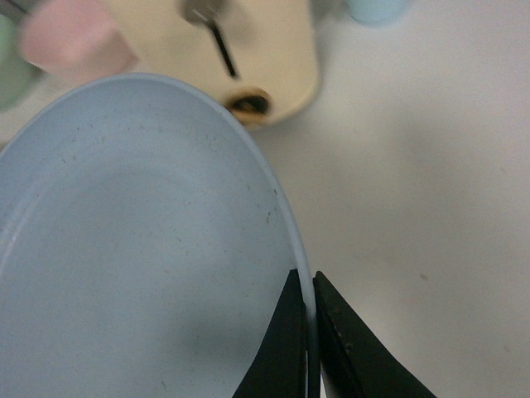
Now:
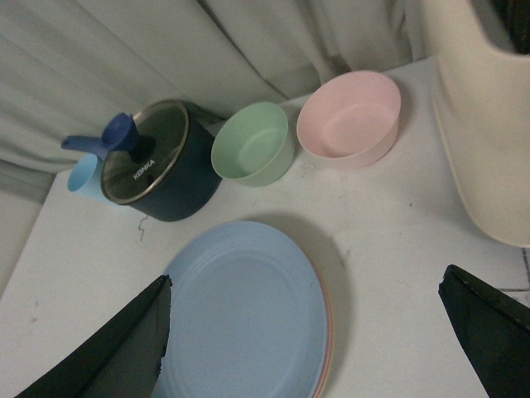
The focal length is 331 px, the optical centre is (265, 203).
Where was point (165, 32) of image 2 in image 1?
out of view
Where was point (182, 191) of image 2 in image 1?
out of view
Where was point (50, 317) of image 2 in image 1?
out of view
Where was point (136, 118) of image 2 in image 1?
out of view
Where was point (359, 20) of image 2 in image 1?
out of view
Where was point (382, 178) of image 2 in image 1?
hidden
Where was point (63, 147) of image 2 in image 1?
out of view
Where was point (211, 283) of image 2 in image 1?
out of view
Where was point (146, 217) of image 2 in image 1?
out of view
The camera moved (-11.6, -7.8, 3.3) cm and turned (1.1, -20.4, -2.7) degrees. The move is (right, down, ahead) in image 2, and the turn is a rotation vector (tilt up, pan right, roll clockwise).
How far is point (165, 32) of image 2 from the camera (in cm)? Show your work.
Match in image 1: out of view, so can't triangulate
Depth by eye ≈ 37.2 cm
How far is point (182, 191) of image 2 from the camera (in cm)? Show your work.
Match in image 1: out of view, so can't triangulate
Depth by eye ≈ 45.0 cm
